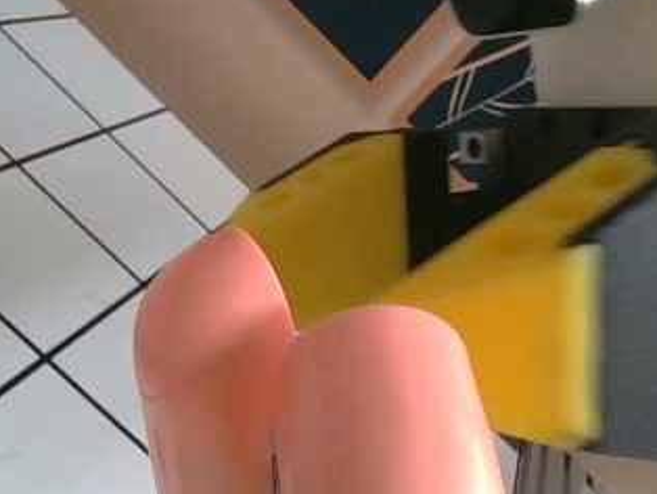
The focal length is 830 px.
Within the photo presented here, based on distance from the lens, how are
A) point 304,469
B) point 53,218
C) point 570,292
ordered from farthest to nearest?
1. point 53,218
2. point 570,292
3. point 304,469

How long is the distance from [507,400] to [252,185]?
24.75 inches

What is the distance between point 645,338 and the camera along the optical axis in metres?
0.134

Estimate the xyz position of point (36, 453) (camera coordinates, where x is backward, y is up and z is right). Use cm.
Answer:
(-36.0, -9.0, -12.6)

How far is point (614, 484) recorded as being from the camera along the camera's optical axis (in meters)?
0.733

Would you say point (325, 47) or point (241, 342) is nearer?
point (241, 342)

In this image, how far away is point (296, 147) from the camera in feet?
2.387

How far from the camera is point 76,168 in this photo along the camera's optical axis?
0.529m

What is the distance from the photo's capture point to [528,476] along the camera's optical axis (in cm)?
65.7

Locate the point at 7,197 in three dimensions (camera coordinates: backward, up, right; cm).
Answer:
(-46.6, 2.6, -17.5)

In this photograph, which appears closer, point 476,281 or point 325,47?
point 476,281

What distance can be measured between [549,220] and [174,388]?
0.071 m

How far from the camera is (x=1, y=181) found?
0.472 metres

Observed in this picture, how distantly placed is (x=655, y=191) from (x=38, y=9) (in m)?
0.590

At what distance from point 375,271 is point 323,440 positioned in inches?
5.43

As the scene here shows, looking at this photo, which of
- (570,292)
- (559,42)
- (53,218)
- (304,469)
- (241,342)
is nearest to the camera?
(304,469)

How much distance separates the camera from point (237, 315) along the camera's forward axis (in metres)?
0.097

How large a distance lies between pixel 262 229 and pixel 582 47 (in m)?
0.088

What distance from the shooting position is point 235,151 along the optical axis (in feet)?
2.435

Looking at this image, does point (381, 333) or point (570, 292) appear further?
point (570, 292)

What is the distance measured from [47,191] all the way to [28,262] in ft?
0.212

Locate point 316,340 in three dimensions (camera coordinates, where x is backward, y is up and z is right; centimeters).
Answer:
(-8.3, -0.9, -0.1)

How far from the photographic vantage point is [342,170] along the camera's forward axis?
0.679 ft
